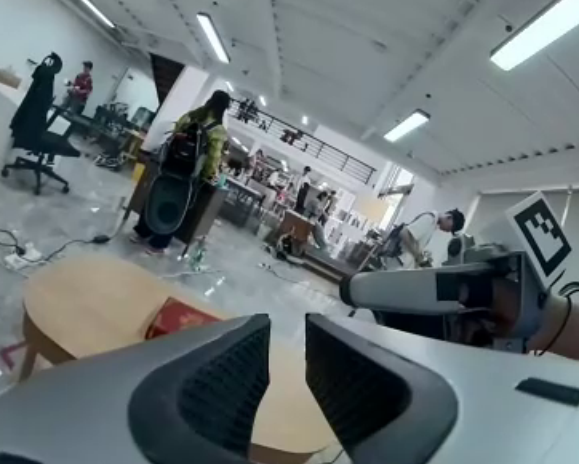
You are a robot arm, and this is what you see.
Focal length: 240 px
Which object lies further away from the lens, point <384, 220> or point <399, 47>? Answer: Point <384, 220>.
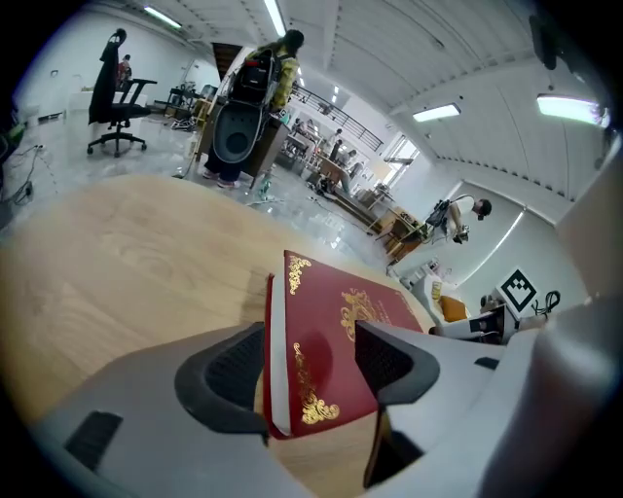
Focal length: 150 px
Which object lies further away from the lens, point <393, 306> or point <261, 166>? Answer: Point <261, 166>.
